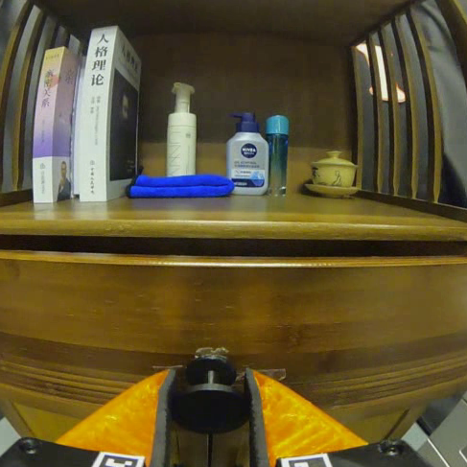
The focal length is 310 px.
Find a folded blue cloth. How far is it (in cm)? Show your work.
Position in the image: (180, 185)
Endpoints: (129, 186), (233, 186)
Apparent size = 233 - 129 = 104 px
Physical size ~ 13.1 cm
Depth = focal length * physical size / apparent size = 310 * 13.1 / 104 = 39.0 cm
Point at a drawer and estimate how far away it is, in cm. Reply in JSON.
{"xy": [211, 305], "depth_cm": 14.8}
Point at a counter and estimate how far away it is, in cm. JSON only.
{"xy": [211, 221], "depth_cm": 21.8}
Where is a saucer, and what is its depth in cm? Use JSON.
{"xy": [332, 191], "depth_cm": 44.1}
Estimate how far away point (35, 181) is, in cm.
32.9
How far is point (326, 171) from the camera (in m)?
0.442
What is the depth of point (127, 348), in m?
0.154
